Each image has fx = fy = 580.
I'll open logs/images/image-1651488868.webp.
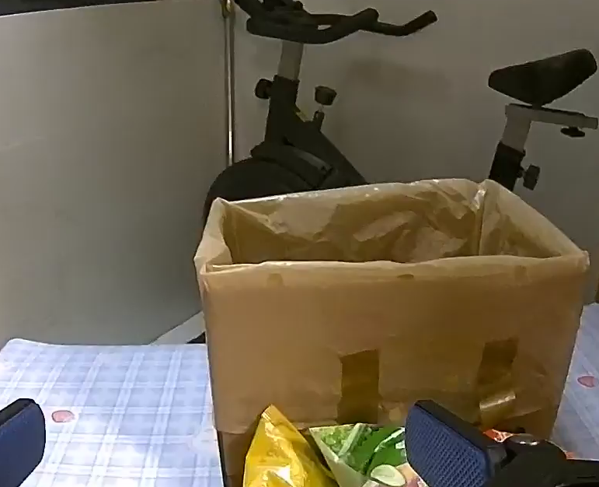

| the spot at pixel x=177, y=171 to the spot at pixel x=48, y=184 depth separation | 32 cm |
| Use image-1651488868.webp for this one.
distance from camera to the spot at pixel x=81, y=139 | 133 cm |
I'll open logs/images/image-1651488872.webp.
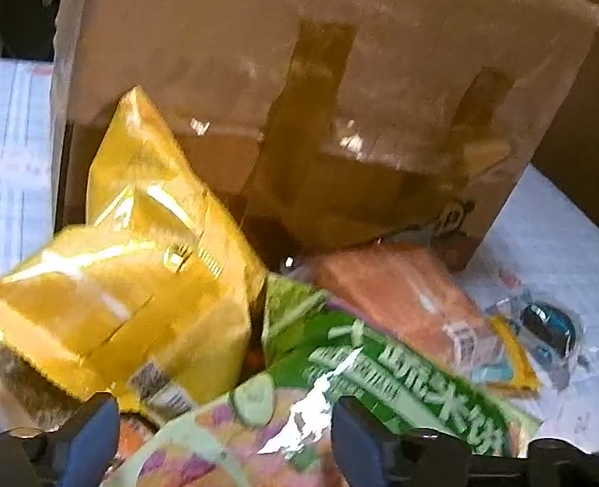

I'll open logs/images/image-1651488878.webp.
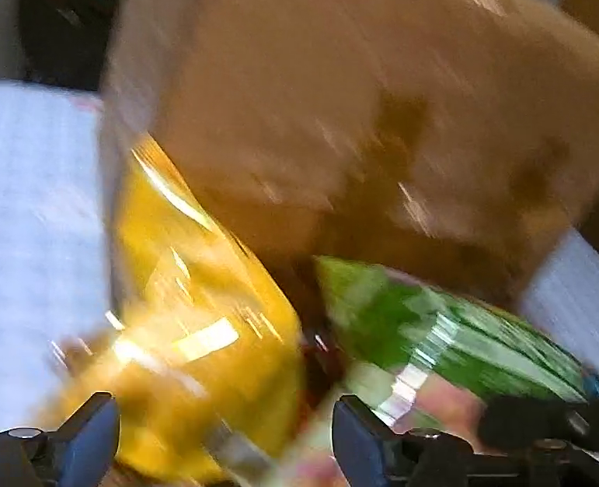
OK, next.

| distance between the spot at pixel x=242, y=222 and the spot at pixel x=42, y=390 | 12 cm |
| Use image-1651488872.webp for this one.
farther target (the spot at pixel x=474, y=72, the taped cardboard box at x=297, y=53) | The spot at pixel x=474, y=72 |
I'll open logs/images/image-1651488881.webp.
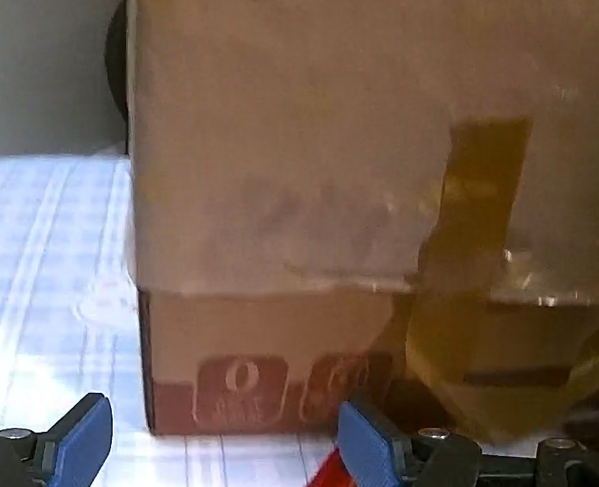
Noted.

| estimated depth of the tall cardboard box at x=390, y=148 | 17 cm |
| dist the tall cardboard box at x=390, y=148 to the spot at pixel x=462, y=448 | 10 cm |
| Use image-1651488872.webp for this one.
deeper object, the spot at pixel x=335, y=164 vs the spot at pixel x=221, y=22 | The spot at pixel x=335, y=164 |
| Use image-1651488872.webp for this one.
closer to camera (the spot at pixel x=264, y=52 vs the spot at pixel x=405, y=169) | The spot at pixel x=264, y=52 |
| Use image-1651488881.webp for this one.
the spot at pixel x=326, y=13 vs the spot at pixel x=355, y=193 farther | The spot at pixel x=355, y=193 |
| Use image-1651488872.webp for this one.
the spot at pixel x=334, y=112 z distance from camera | 27 cm |
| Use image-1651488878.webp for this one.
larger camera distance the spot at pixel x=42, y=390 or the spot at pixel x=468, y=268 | The spot at pixel x=468, y=268 |
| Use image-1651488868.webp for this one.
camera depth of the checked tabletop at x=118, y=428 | 61 cm |
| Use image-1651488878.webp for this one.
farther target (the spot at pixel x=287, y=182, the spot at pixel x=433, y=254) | The spot at pixel x=433, y=254 |
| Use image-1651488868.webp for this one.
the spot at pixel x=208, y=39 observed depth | 162 cm |
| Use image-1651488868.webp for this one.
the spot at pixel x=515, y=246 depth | 49 cm |
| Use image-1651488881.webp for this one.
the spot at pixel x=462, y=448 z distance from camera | 10 cm |
